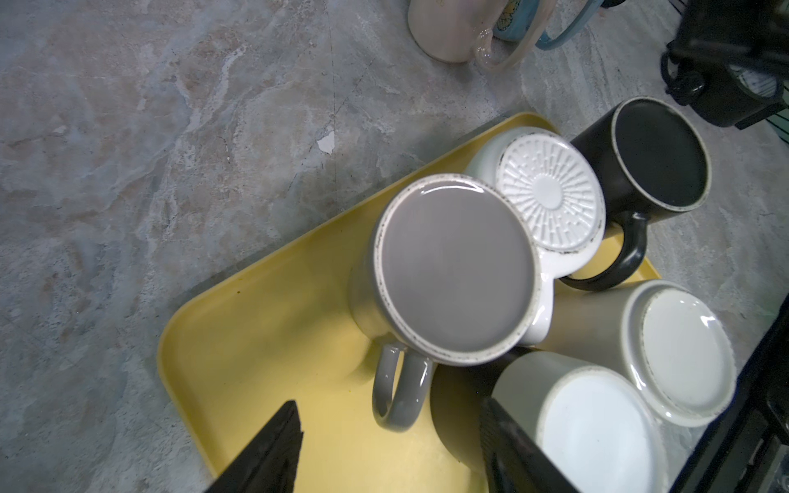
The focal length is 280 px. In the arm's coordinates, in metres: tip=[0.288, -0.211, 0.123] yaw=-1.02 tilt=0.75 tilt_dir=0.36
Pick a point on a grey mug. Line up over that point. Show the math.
Grey mug: at (454, 269)
Going straight down, the gripper lands at: (359, 372)
Gap right in the image: about 0.029 m
Gap up in the image: about 0.049 m
Image right, in the arm's axes = (cos(yaw), sin(yaw)) = (cos(-1.02), sin(-1.02)) = (0.523, -0.852)
Image up, in the arm's axes = (-sin(yaw), cos(yaw)) = (0.852, 0.523)
Move = gap right * image right + gap up * image up = 0.029 * (0.523, -0.852) + 0.049 * (0.852, 0.523) = (0.057, 0.001) m
New position = tip + move = (0.288, -0.211) + (0.057, 0.001) = (0.345, -0.210) m
Distance to move = sqrt(0.057^2 + 0.001^2) = 0.057 m
Already lined up (within 0.02 m)? 0.057 >= 0.02, so no
